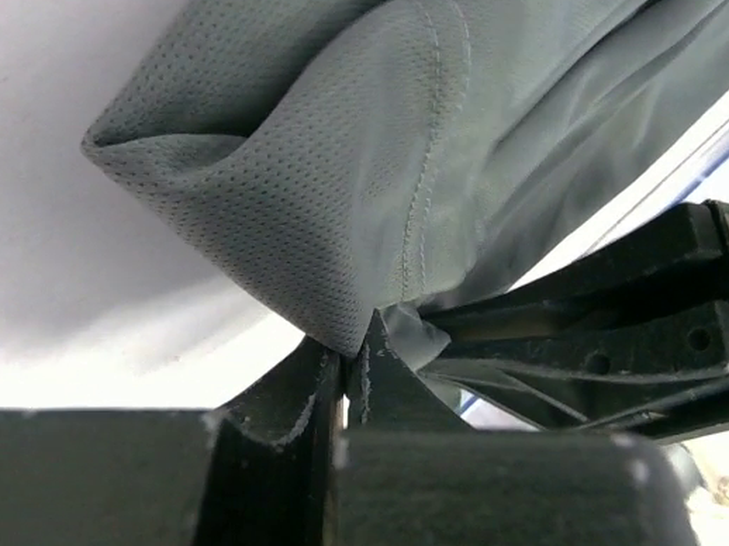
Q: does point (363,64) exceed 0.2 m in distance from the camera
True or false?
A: False
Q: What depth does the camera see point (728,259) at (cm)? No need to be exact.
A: Roughly 18 cm
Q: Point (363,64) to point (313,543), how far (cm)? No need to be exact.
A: Roughly 8 cm
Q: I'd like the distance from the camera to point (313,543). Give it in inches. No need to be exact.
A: Roughly 3 in
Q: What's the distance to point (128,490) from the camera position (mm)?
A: Roughly 32 mm
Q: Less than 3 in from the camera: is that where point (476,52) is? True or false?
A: False
